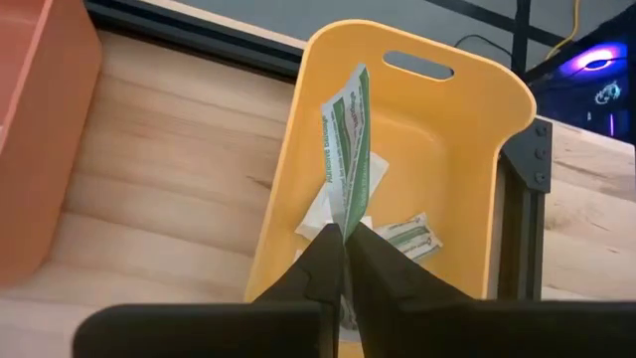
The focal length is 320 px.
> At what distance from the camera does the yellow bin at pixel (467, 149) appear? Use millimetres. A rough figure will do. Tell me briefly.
About 232 mm.
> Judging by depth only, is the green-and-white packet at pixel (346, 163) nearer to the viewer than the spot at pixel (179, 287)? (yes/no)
yes
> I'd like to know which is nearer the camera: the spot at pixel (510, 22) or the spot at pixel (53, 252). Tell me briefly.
That's the spot at pixel (53, 252).
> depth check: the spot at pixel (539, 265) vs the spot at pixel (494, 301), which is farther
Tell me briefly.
The spot at pixel (539, 265) is more distant.
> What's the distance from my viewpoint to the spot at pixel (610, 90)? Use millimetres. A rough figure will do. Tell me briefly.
Somewhere near 747 mm.
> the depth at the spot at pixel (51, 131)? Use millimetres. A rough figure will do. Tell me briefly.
The spot at pixel (51, 131) sits about 171 mm away.
